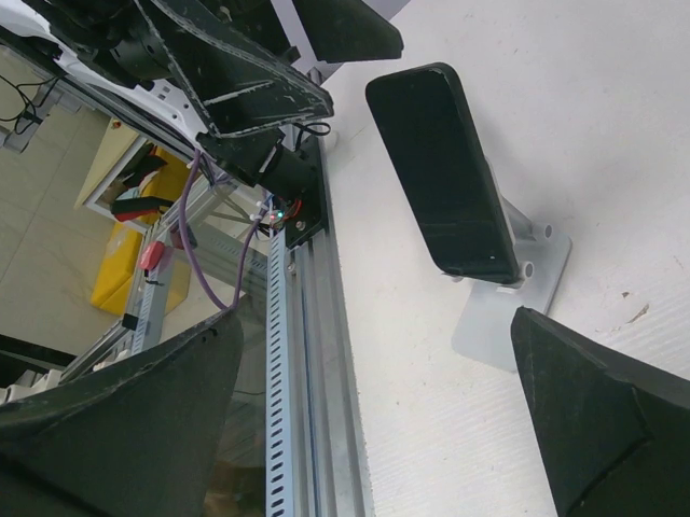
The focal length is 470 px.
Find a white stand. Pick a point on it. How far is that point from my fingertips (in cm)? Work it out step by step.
Where the fingertips would meet: at (378, 318), depth ≈ 14.9 cm
White stand: at (481, 339), depth ≈ 36.4 cm
Forward = object depth - fingertip depth = 36.4 - 14.9 = 21.5 cm
Right of the fingertips ≈ 7.9 cm
Down from the fingertips ≈ 4.3 cm
Distance = √(forward² + right² + down²) = √(21.5² + 7.9² + 4.3²) = 23.3 cm
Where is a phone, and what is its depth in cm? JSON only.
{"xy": [414, 97], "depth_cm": 26.0}
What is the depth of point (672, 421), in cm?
6.8
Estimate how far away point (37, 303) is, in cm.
244.9
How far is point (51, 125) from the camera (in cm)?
284.9
